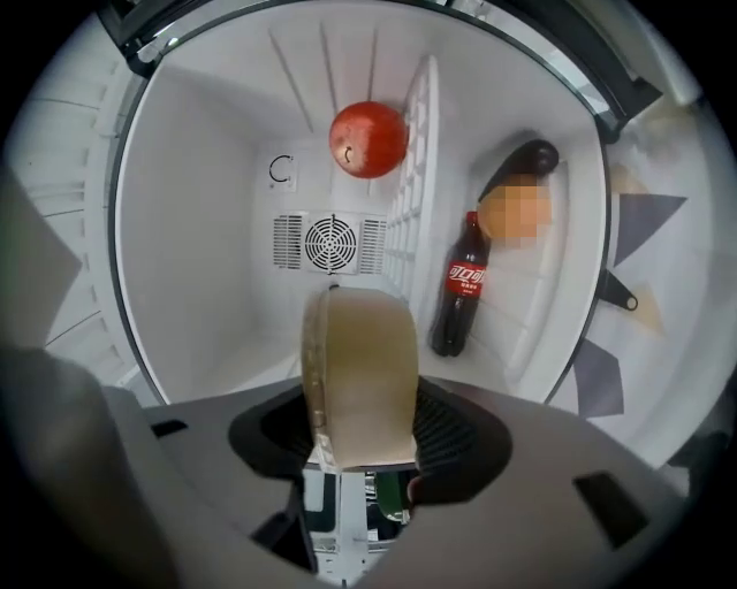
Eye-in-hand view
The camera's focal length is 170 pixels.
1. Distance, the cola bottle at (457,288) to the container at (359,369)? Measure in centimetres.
22.6 cm
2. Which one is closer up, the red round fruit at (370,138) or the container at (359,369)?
the container
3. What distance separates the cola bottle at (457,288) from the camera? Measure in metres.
0.244 m
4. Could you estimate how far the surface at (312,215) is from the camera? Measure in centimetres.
25.3 cm
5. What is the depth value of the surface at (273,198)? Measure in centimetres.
24.2 cm
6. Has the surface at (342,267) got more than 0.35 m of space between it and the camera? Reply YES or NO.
NO
